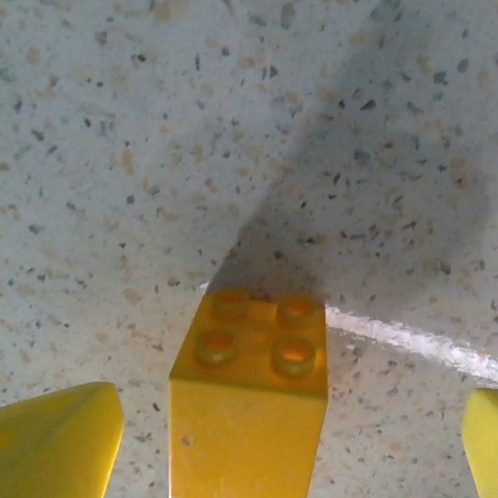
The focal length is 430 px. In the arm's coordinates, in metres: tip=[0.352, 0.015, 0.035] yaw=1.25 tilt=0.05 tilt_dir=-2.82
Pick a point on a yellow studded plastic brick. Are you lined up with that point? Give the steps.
Yellow studded plastic brick: at (248, 374)
Spot straight below the gripper: (290, 409)
Gap right in the image: about -0.009 m
Gap up in the image: about 0.012 m
Image right, in the arm's axes = (cos(yaw), sin(yaw)) = (cos(1.25), sin(1.25)) = (0.315, 0.949)
Image up, in the arm's axes = (-sin(yaw), cos(yaw)) = (-0.949, 0.315)
Move = gap right * image right + gap up * image up = -0.009 * (0.315, 0.949) + 0.012 * (-0.949, 0.315) = (-0.014, -0.005) m
New position = tip + move = (0.352, 0.015) + (-0.014, -0.005) = (0.338, 0.010) m
Distance to move = sqrt((-0.014)^2 + (-0.005)^2) = 0.015 m
Lined up (within 0.02 m)? 0.015 < 0.02, so yes
